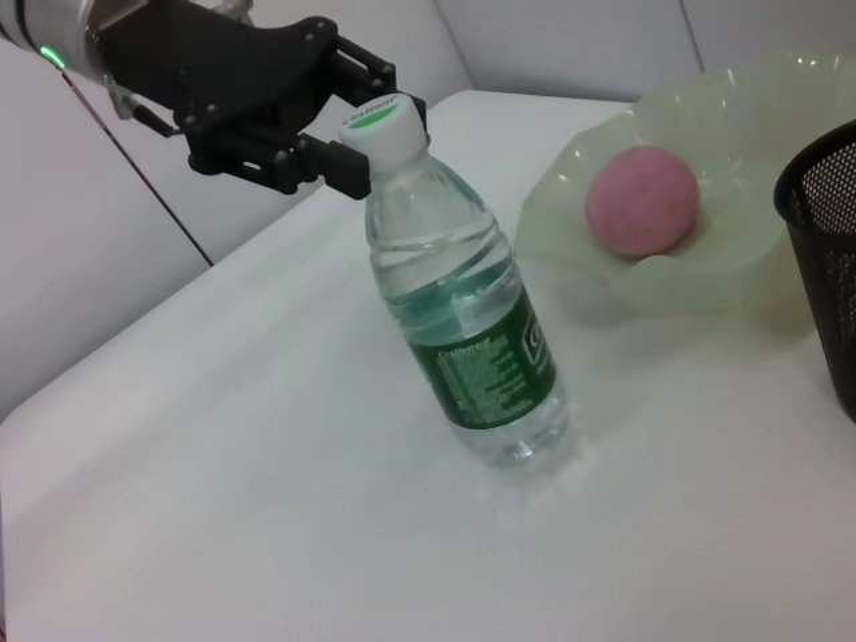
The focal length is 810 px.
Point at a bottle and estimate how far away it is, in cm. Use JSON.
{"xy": [447, 277], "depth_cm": 33.5}
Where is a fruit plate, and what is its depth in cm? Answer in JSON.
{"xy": [738, 121], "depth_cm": 51.4}
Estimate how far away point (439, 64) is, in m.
0.917
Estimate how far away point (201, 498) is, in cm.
52.5
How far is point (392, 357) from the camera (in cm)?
55.0
